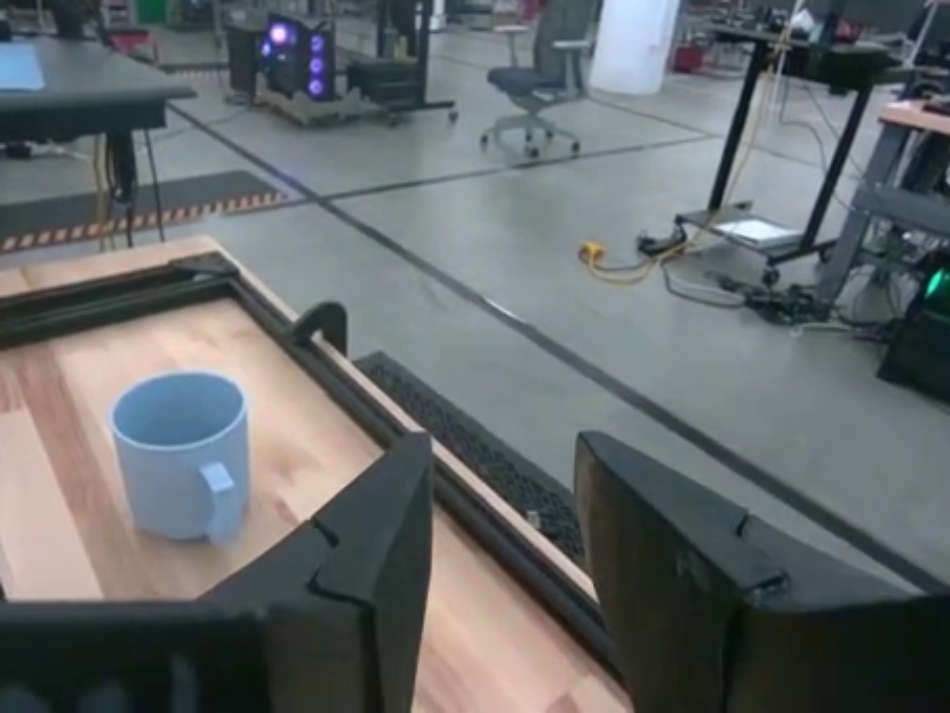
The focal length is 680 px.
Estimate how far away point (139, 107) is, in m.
0.99
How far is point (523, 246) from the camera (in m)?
3.12
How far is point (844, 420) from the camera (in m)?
2.12
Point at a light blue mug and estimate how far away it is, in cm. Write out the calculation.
Position in the image: (177, 416)
Opposite edges: (180, 372), (180, 539)
Apparent size = 539 − 372 = 167 px
Physical size ≈ 11.4 cm
Depth = focal length × physical size / apparent size = 680 × 11.4 / 167 = 46.4 cm
